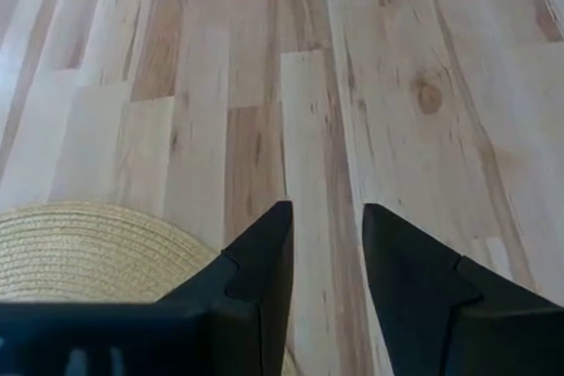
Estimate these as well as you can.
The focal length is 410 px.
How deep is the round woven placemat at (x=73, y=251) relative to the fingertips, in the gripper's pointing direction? Approximately 141 mm.
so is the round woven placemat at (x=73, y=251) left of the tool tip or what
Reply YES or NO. YES.
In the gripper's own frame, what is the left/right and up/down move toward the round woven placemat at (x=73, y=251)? 165 mm to the left, then 102 mm down.
